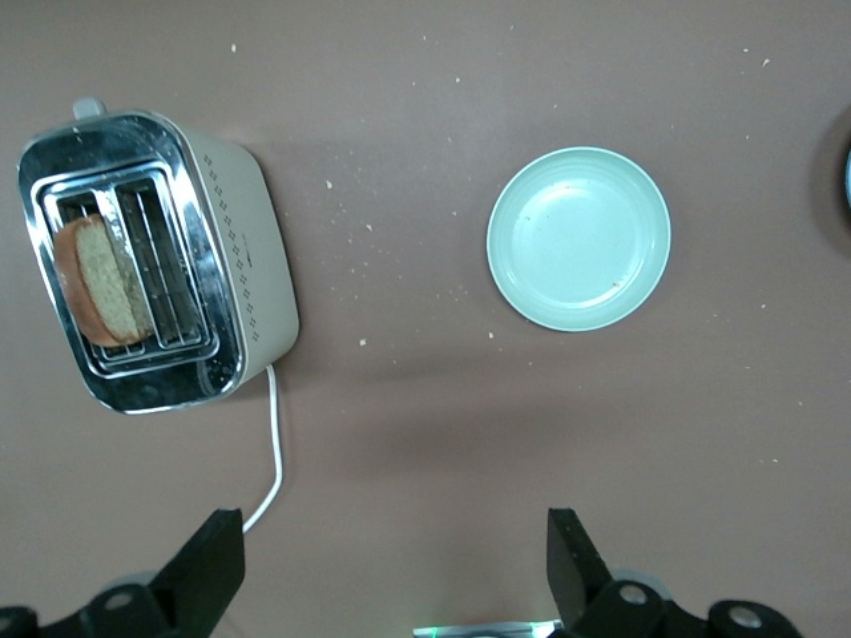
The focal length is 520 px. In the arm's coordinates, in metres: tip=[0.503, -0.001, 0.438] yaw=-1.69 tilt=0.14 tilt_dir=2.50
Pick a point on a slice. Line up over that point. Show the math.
Slice: pixel (104, 298)
Where the gripper would land: (447, 300)
Error right in the image ≈ -0.254 m
Error up in the image ≈ 0.038 m
Image right, in the arm's axes = (cos(yaw), sin(yaw)) = (cos(-1.69), sin(-1.69)) = (-0.119, -0.993)
Image up, in the arm's axes = (-sin(yaw), cos(yaw)) = (0.993, -0.119)
Move = error right · image right + error up · image up = -0.254 · (-0.119, -0.993) + 0.038 · (0.993, -0.119) = (0.068, 0.248) m
New position = tip + move = (0.503, -0.001) + (0.068, 0.248) = (0.571, 0.247) m
Distance to move = √(0.068² + 0.248²) = 0.257 m
Lined up to begin with (within 0.02 m)? 0.257 ≥ 0.02, so no
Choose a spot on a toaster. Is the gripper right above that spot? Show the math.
Toaster: pixel (181, 200)
Where the gripper would land: (447, 300)
Error right in the image ≈ -0.205 m
Error up in the image ≈ 0.111 m
Image right, in the arm's axes = (cos(yaw), sin(yaw)) = (cos(-1.69), sin(-1.69)) = (-0.119, -0.993)
Image up, in the arm's axes = (-sin(yaw), cos(yaw)) = (0.993, -0.119)
Move = error right · image right + error up · image up = -0.205 · (-0.119, -0.993) + 0.111 · (0.993, -0.119) = (0.135, 0.190) m
New position = tip + move = (0.503, -0.001) + (0.135, 0.190) = (0.638, 0.189) m
Distance to move = √(0.135² + 0.190²) = 0.233 m
Lined up (within 0.02 m)? 0.233 ≥ 0.02, so no
